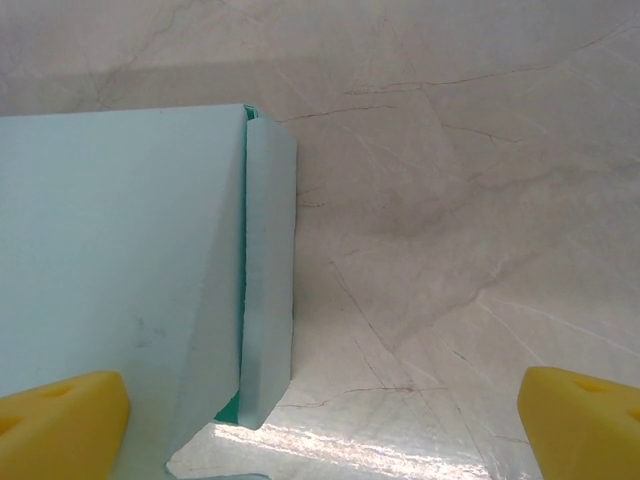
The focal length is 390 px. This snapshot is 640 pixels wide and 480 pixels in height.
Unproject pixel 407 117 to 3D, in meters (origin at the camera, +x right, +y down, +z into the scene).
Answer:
(0.035, -0.047, 0.150)

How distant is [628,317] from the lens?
134mm

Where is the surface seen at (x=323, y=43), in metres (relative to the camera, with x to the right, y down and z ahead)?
(0.003, -0.080, 0.157)

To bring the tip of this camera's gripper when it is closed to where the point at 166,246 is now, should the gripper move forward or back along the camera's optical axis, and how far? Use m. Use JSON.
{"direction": "forward", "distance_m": 0.018}

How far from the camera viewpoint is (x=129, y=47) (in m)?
0.18

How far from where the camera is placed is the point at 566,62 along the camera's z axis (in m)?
0.14

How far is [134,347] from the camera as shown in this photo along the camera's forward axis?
0.333ft

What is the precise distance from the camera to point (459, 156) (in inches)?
5.74

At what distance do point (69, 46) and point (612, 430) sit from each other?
9.58 inches

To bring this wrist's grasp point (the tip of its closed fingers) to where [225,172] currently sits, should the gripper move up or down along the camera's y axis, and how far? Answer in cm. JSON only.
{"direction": "up", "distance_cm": 5.5}

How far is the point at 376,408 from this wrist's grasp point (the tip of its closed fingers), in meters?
0.07

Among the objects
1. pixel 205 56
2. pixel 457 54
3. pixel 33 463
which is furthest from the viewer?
pixel 205 56

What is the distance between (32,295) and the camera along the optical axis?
114 mm

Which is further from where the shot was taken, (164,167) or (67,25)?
(67,25)

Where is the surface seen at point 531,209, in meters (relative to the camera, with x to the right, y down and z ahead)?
(0.078, -0.011, 0.140)

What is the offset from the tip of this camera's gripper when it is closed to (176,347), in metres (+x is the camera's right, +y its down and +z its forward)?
(-0.037, -0.008, 0.007)

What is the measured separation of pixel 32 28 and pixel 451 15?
198 millimetres

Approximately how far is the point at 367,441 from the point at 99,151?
14.6 cm

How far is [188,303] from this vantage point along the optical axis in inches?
4.07

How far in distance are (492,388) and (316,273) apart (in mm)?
79

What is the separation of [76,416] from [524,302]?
0.459 feet

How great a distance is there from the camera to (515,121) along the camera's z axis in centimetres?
14.1

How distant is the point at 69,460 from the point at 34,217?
0.08 m

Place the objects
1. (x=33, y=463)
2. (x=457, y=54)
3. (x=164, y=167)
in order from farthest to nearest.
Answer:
(x=457, y=54) → (x=164, y=167) → (x=33, y=463)

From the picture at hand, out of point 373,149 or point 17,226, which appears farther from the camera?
point 373,149

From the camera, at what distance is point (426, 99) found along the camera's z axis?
14.8 centimetres

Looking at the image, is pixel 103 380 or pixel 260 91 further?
pixel 260 91
